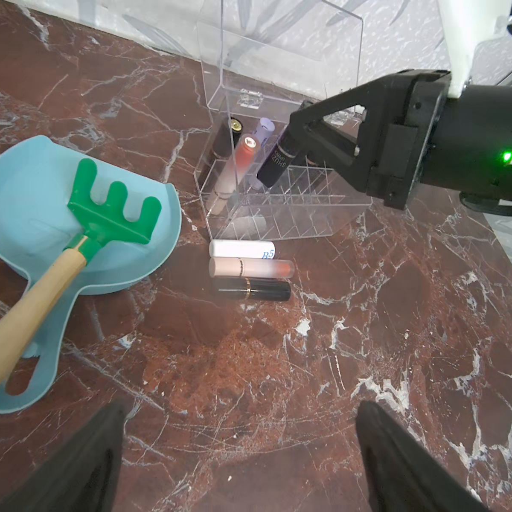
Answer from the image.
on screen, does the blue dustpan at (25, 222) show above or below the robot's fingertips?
above
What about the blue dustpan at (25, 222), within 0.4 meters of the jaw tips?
yes
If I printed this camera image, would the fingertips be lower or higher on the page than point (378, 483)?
higher
